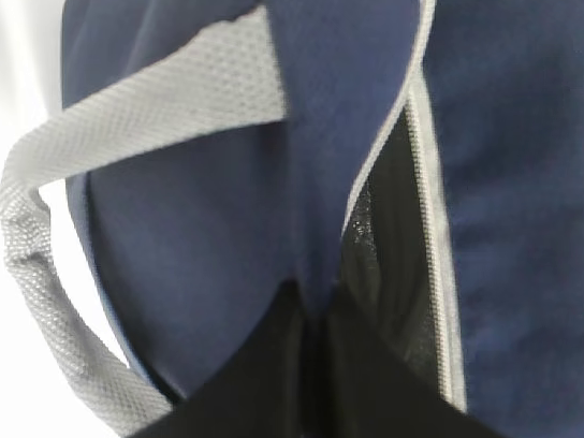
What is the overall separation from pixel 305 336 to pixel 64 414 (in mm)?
278

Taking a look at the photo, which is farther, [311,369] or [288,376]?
[311,369]

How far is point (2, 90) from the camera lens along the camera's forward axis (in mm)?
286

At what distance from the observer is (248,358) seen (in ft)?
0.276

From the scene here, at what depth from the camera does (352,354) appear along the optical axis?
3.37 inches

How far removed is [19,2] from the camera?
11.09 inches

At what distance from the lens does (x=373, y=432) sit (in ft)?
0.208

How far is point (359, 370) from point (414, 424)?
0.63 inches

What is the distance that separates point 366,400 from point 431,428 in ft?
0.033

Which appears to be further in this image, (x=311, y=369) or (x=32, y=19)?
(x=32, y=19)

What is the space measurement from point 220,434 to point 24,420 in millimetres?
313

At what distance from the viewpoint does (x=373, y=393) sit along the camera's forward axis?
74 millimetres

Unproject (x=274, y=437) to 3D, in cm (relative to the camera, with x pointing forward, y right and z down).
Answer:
(6.1, -0.2, 2.5)

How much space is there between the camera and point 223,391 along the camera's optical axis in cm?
7.4

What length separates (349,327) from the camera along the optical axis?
3.73 inches

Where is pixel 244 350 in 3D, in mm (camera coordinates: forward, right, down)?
(87, -8, 21)

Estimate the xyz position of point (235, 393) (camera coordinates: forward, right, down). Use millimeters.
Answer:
(73, -8, 24)

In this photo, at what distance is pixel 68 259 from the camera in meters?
0.321

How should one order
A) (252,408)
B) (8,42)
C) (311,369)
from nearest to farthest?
(252,408) → (311,369) → (8,42)

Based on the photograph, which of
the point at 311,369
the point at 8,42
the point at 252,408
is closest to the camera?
the point at 252,408

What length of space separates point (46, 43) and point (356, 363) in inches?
10.78

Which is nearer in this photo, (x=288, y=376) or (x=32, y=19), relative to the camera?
(x=288, y=376)
